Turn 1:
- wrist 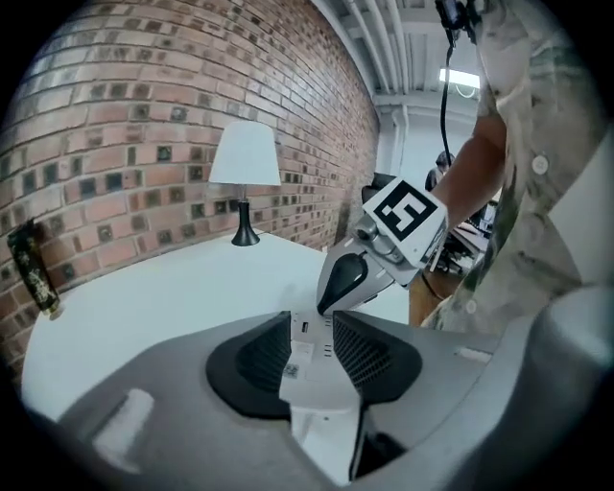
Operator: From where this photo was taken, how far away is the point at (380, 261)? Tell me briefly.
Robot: Roughly 15.6 centimeters from the viewpoint.
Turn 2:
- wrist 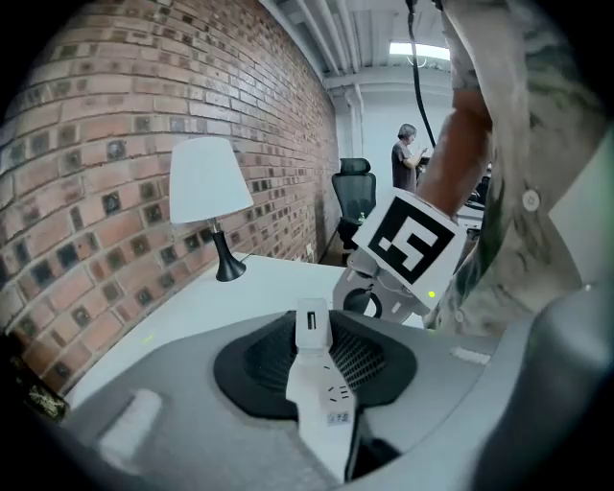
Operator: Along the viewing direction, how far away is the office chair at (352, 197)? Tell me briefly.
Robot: Estimated at 125.5 centimeters.
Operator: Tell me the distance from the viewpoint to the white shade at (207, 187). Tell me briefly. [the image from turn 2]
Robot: Close to 23.4 centimeters.
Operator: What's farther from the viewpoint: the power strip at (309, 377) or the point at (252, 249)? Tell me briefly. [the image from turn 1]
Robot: The point at (252, 249).
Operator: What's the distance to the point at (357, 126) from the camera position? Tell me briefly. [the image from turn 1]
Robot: Roughly 118.3 centimeters from the viewpoint.
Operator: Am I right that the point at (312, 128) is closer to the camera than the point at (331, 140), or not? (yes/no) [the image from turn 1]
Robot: yes
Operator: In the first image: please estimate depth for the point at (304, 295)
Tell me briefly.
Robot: The point at (304, 295) sits about 25.8 centimeters away.
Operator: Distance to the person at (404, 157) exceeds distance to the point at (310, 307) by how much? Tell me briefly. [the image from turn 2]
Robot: Depth difference is 113.3 centimeters.
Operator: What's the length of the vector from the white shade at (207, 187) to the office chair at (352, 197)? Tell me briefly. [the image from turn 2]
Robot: They're about 122.6 centimeters apart.
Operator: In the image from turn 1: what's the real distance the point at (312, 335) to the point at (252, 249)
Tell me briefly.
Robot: That's roughly 30.0 centimeters.
